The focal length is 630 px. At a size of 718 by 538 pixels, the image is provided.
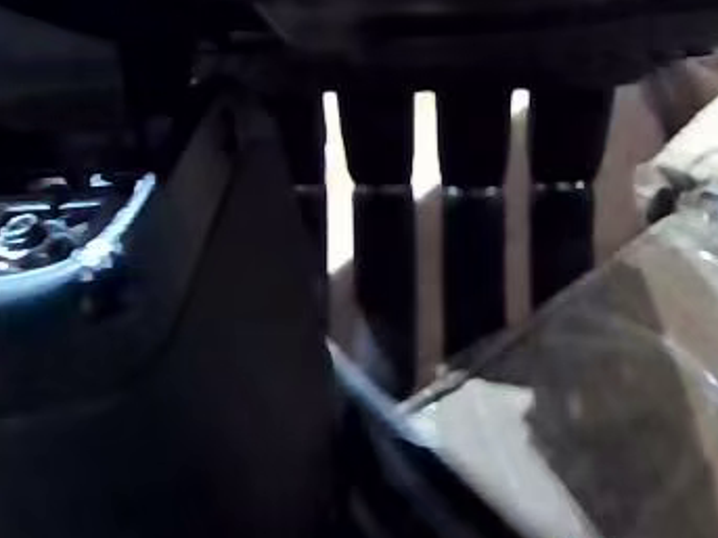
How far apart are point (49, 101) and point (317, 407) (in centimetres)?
4.4

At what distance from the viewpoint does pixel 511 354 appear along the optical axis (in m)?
0.10

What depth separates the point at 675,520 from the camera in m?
0.09

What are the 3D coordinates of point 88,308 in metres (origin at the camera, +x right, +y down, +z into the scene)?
(-0.022, 0.003, 0.052)

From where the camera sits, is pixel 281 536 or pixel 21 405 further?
pixel 281 536

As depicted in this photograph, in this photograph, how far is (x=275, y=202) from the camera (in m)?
0.07

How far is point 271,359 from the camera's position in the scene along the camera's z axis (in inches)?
2.75

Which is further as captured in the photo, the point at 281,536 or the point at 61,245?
the point at 281,536

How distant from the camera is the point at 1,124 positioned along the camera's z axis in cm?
6.2

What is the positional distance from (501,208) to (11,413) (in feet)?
0.28

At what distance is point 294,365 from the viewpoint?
0.242ft

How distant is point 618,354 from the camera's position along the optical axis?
0.10 meters

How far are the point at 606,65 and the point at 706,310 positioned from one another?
0.05 meters

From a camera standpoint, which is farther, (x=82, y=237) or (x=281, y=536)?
(x=281, y=536)

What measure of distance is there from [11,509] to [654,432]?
0.262 feet

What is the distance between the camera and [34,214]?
5.9 cm

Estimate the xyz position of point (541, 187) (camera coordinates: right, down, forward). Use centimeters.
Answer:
(3.3, -1.5, 11.4)

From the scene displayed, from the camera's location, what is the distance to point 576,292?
0.11 metres

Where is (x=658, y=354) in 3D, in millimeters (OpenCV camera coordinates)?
(46, 13, 97)

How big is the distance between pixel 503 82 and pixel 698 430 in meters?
0.06

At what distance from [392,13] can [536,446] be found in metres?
0.07
